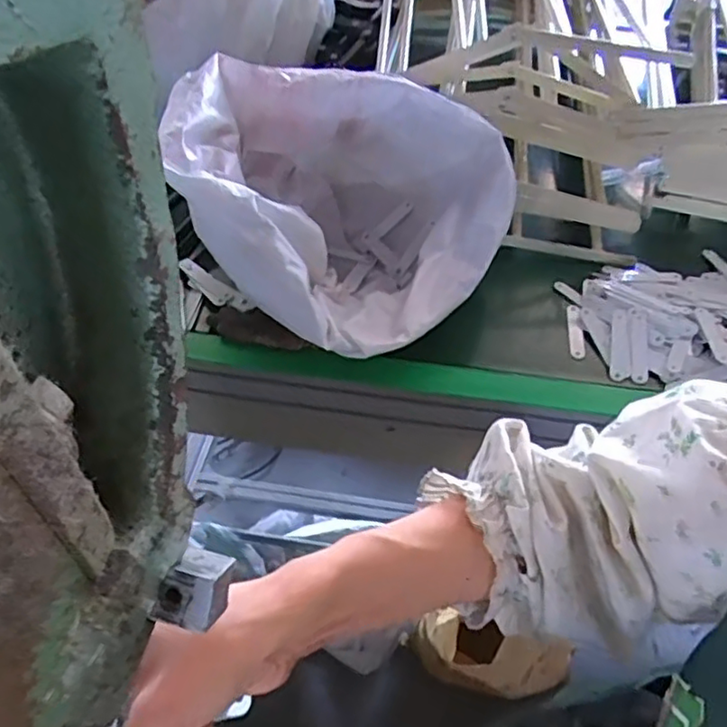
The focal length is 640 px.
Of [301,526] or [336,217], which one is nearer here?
[336,217]

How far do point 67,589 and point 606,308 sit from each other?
2.413ft

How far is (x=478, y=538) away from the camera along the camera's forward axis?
32.5 centimetres

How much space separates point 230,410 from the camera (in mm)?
834

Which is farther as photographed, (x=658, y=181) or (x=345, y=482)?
(x=345, y=482)

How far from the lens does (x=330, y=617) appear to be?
0.979 ft

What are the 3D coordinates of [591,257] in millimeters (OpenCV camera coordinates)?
(310, -144, 866)

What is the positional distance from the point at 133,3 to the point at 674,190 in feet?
3.029

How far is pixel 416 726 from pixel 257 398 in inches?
33.58

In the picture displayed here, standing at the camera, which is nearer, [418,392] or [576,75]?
[418,392]

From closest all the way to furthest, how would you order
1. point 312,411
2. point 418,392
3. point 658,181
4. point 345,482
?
point 418,392
point 312,411
point 658,181
point 345,482

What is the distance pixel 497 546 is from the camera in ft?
1.066

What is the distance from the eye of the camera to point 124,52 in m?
0.138

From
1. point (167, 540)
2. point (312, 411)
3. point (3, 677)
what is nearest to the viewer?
point (3, 677)

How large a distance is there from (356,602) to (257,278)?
391 mm

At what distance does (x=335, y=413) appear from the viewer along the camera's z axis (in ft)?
2.626

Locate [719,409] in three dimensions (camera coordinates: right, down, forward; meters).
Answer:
(0.166, 0.021, 0.297)

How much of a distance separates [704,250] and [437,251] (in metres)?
0.403

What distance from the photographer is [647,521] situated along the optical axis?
0.302 meters

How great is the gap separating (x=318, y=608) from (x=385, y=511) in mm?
1129

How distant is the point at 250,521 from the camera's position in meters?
1.487

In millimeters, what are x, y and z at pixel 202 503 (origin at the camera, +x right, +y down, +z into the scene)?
(-361, 314, 1424)

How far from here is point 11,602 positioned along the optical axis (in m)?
0.126
